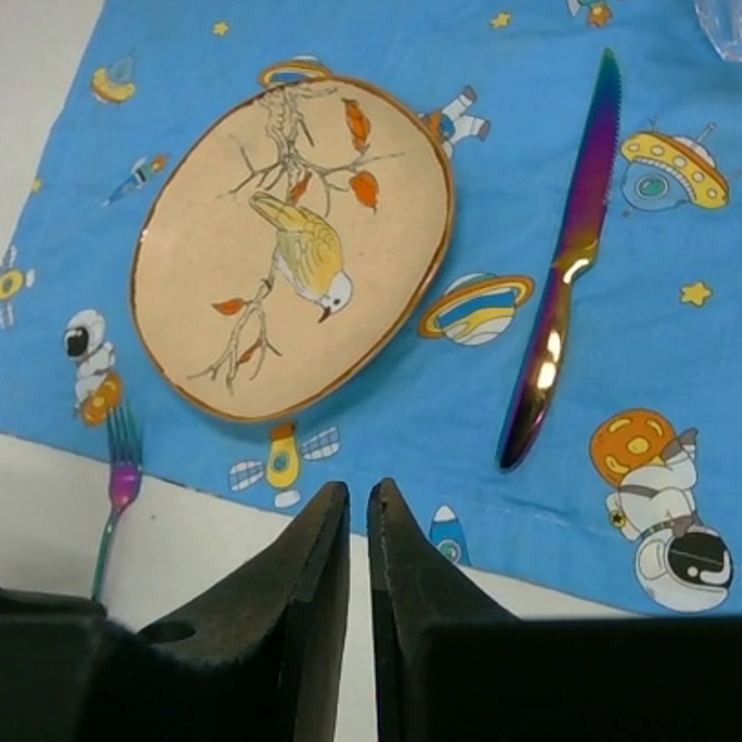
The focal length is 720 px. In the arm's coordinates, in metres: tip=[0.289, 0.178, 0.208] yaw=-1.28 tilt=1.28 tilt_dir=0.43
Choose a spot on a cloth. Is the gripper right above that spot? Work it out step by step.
Cloth: pixel (719, 456)
Spot straight below the gripper: (557, 588)
Offset right in the picture ≈ 0.070 m
Offset up in the picture ≈ 0.047 m
Picture right, in the arm's axes = (cos(yaw), sin(yaw)) = (cos(-1.28), sin(-1.28)) = (0.287, -0.958)
Picture up, in the arm's axes = (-sin(yaw), cos(yaw)) = (0.958, 0.287)
Move = offset right × picture right + offset up × picture up = 0.070 × (0.287, -0.958) + 0.047 × (0.958, 0.287) = (0.065, -0.054) m
Goal = tip + move = (0.289, 0.178) + (0.065, -0.054) = (0.354, 0.124) m
Distance to move = √(0.065² + (-0.054)²) = 0.085 m
Lined up (within 0.02 m)? 0.085 ≥ 0.02, so no
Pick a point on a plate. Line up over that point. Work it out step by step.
Plate: pixel (294, 243)
Spot straight below the gripper: (557, 588)
Offset right in the picture ≈ -0.122 m
Offset up in the picture ≈ 0.192 m
Picture right, in the arm's axes = (cos(yaw), sin(yaw)) = (cos(-1.28), sin(-1.28)) = (0.287, -0.958)
Picture up, in the arm's axes = (-sin(yaw), cos(yaw)) = (0.958, 0.287)
Move = offset right × picture right + offset up × picture up = -0.122 × (0.287, -0.958) + 0.192 × (0.958, 0.287) = (0.149, 0.172) m
Goal = tip + move = (0.289, 0.178) + (0.149, 0.172) = (0.438, 0.350) m
Distance to move = √(0.149² + 0.172²) = 0.228 m
Already lined up (within 0.02 m)? 0.228 ≥ 0.02, so no
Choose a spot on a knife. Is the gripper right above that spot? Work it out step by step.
Knife: pixel (586, 210)
Spot straight below the gripper: (557, 588)
Offset right in the picture ≈ 0.034 m
Offset up in the picture ≈ 0.169 m
Picture right, in the arm's axes = (cos(yaw), sin(yaw)) = (cos(-1.28), sin(-1.28)) = (0.287, -0.958)
Picture up, in the arm's axes = (-sin(yaw), cos(yaw)) = (0.958, 0.287)
Move = offset right × picture right + offset up × picture up = 0.034 × (0.287, -0.958) + 0.169 × (0.958, 0.287) = (0.172, 0.016) m
Goal = tip + move = (0.289, 0.178) + (0.172, 0.016) = (0.461, 0.194) m
Distance to move = √(0.172² + 0.016²) = 0.173 m
Lined up (within 0.02 m)? 0.173 ≥ 0.02, so no
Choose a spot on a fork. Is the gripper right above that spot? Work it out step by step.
Fork: pixel (123, 432)
Spot straight below the gripper: (557, 588)
Offset right in the picture ≈ -0.247 m
Offset up in the picture ≈ 0.104 m
Picture right, in the arm's axes = (cos(yaw), sin(yaw)) = (cos(-1.28), sin(-1.28)) = (0.287, -0.958)
Picture up, in the arm's axes = (-sin(yaw), cos(yaw)) = (0.958, 0.287)
Move = offset right × picture right + offset up × picture up = -0.247 × (0.287, -0.958) + 0.104 × (0.958, 0.287) = (0.029, 0.266) m
Goal = tip + move = (0.289, 0.178) + (0.029, 0.266) = (0.318, 0.444) m
Distance to move = √(0.029² + 0.266²) = 0.268 m
Lined up (within 0.02 m)? 0.268 ≥ 0.02, so no
